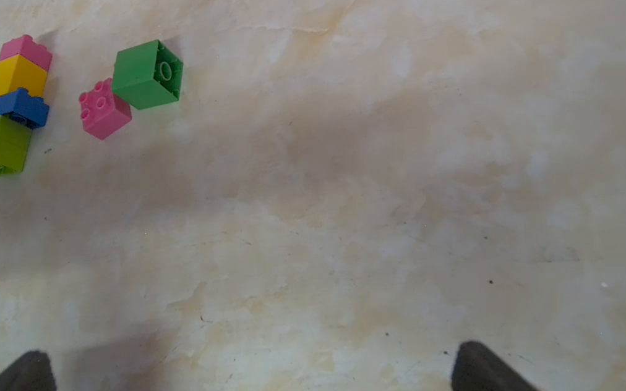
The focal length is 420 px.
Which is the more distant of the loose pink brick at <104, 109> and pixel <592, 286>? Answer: Depth comparison of the loose pink brick at <104, 109> and pixel <592, 286>: the farther is the loose pink brick at <104, 109>.
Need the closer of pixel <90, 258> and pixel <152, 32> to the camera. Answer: In this photo, of pixel <90, 258> and pixel <152, 32>, the one closer to the camera is pixel <90, 258>.
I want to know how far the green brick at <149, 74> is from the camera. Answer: The green brick at <149, 74> lies at roughly 26.8 centimetres from the camera.
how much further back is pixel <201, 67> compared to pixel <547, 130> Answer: Measured from the camera, pixel <201, 67> sits behind pixel <547, 130> by 8.4 centimetres.
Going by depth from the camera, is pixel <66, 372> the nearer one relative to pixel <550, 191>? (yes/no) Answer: No.
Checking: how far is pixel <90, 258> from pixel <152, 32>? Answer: Pixel <90, 258> and pixel <152, 32> sit about 17.7 centimetres from each other.
